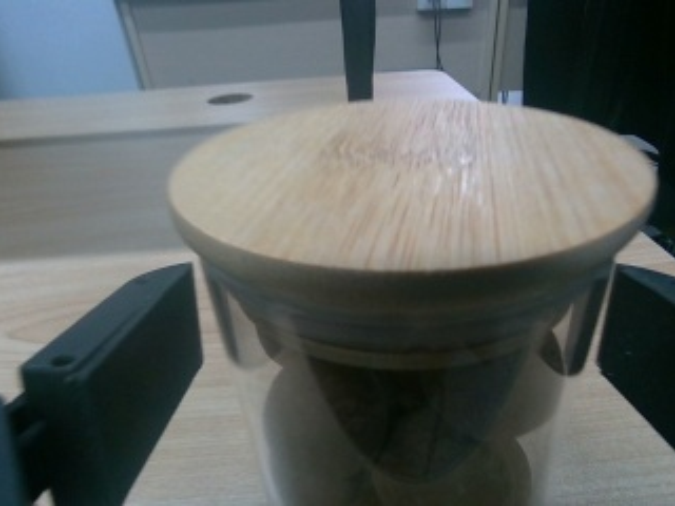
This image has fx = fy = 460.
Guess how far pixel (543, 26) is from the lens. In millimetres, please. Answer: Close to 1255 millimetres.
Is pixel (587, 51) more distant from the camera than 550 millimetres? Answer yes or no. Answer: yes
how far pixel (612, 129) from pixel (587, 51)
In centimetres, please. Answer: The distance is about 26 centimetres.
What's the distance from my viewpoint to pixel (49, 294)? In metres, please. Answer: Somewhere near 0.21 metres.
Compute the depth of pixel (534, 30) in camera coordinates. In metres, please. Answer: It's about 1.27 metres away.
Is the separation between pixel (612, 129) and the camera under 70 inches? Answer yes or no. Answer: yes
